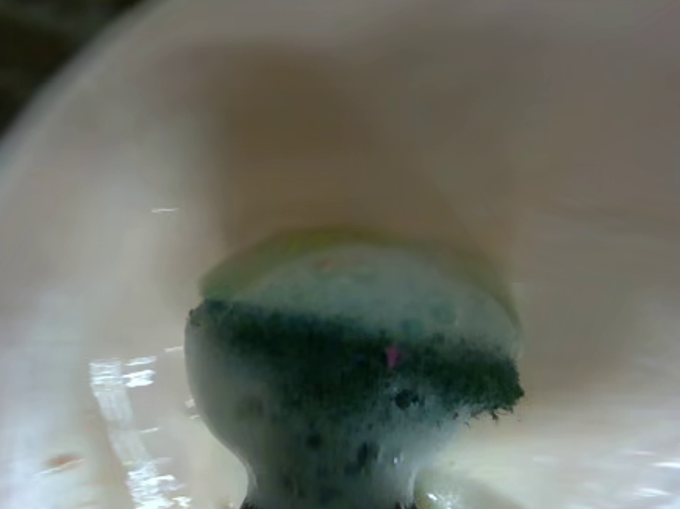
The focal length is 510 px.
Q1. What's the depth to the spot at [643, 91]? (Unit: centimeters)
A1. 7.9

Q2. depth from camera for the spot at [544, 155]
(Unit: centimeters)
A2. 8.3

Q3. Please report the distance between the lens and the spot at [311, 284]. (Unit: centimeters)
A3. 7.6

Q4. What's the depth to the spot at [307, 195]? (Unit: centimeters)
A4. 8.4

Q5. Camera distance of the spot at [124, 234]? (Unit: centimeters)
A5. 8.4

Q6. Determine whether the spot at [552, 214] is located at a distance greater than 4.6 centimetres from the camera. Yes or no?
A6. yes

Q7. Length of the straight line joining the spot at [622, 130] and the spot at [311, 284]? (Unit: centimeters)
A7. 5.6

